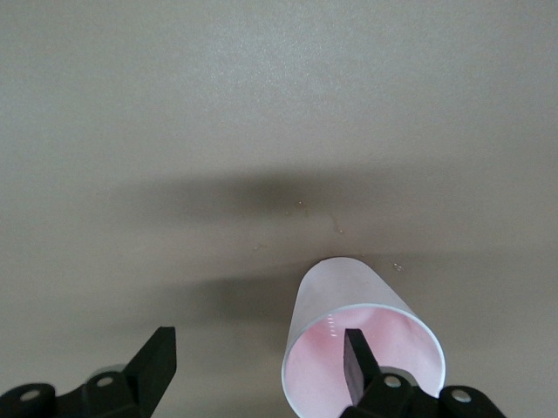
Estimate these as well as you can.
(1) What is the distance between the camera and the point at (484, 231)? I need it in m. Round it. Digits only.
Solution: 0.22
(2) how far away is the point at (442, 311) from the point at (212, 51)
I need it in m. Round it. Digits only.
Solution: 0.23
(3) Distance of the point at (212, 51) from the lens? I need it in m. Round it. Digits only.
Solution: 0.20
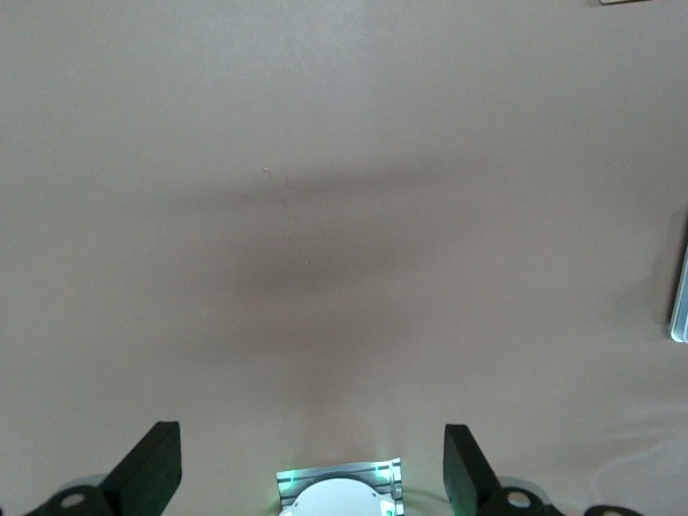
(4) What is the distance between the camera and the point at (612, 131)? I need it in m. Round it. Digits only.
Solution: 0.53
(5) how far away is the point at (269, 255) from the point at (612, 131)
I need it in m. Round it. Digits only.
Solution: 0.44
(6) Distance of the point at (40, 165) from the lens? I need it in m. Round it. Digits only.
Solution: 0.50
